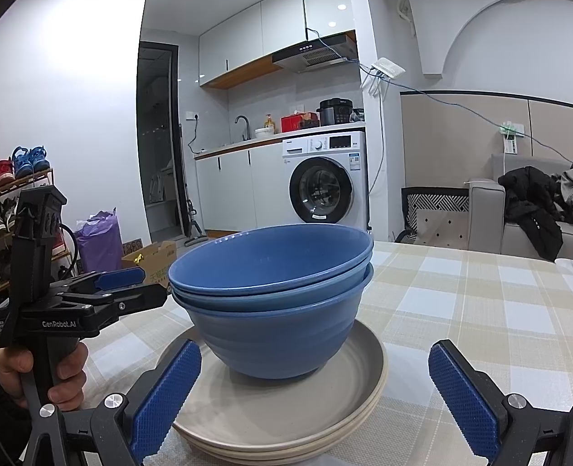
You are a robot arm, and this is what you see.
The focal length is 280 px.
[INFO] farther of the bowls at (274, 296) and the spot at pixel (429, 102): the spot at pixel (429, 102)
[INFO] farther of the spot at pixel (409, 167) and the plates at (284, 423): the spot at pixel (409, 167)
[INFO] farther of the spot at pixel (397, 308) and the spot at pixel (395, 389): the spot at pixel (397, 308)
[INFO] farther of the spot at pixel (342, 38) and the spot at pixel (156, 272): the spot at pixel (342, 38)
